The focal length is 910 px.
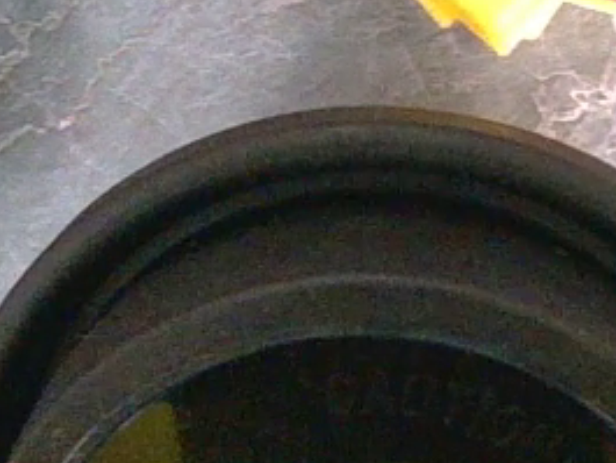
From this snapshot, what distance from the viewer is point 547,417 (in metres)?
0.070

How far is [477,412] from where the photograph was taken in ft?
0.231

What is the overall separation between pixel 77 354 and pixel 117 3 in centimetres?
12.8

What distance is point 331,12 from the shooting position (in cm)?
18.4

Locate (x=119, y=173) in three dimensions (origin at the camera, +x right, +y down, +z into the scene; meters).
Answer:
(-0.040, -0.012, 0.198)

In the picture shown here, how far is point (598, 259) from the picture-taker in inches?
3.06

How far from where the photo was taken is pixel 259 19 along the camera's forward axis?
0.186 meters

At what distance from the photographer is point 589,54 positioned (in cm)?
18.0

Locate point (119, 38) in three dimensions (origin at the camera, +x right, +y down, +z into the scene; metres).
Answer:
(-0.038, -0.040, 0.191)

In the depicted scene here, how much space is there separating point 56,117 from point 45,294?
11.9cm

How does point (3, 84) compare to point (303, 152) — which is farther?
point (3, 84)

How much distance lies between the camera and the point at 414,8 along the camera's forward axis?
18.2 centimetres

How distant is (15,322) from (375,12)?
11.7cm

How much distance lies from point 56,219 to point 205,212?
130 millimetres

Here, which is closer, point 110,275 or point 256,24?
point 110,275

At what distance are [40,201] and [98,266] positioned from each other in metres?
0.124

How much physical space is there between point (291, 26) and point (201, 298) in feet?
0.409

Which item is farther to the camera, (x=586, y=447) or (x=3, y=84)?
(x=3, y=84)

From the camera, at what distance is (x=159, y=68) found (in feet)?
0.627

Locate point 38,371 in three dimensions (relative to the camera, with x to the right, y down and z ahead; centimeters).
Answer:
(-2.6, 1.3, 8.9)

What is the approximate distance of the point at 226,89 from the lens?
0.191 metres
